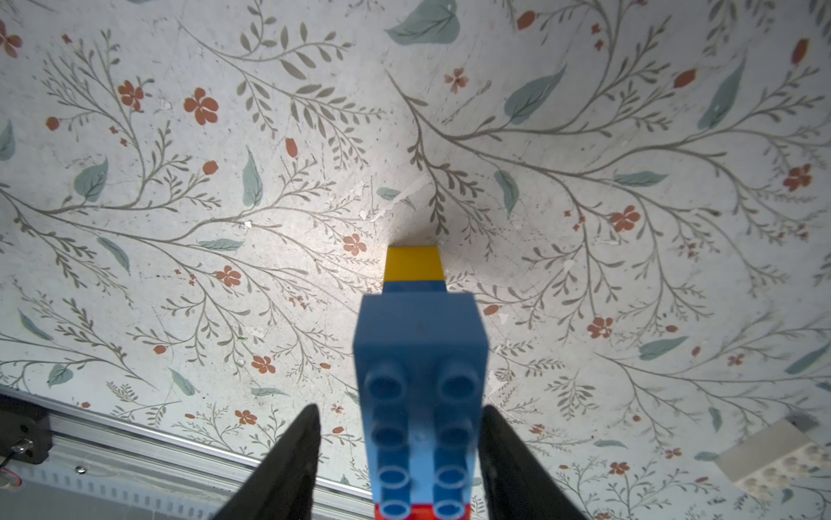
the white lego brick along-axis distance ahead of gripper = 99 millimeters.
Hand cam up/down from the tool axis for the white lego brick = Down.
the white lego brick horizontal offset from tool tip = 310 millimeters to the right.
